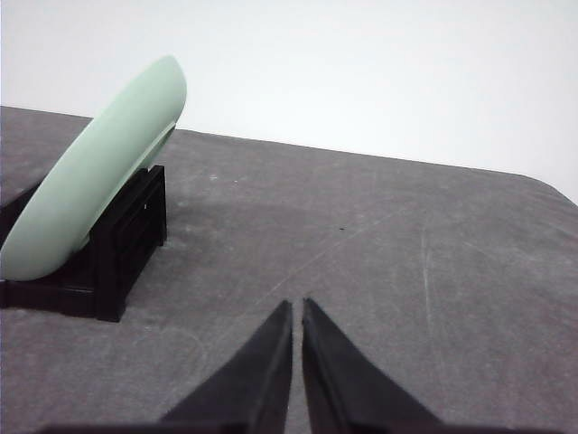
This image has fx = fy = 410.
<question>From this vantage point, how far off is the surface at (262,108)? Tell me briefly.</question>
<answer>About 0.687 m from the camera.</answer>
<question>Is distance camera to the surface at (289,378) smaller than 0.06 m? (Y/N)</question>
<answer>N</answer>
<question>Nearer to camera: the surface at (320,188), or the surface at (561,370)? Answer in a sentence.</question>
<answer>That's the surface at (561,370).</answer>
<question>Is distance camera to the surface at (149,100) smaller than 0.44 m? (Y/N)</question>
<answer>Y</answer>
